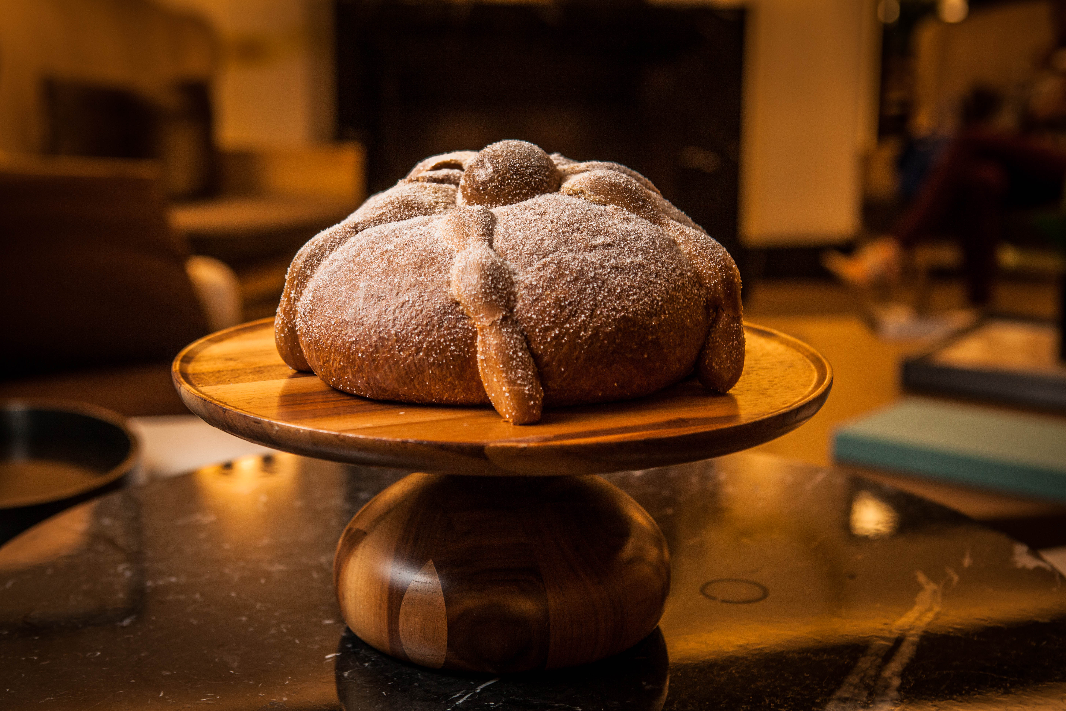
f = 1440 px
measured depth of the pan de muerto loaf at (512,288): 649 mm
the wooden pedestal base tip-to-tip length: 156 mm
the wooden pedestal base depth from viewpoint: 669 mm
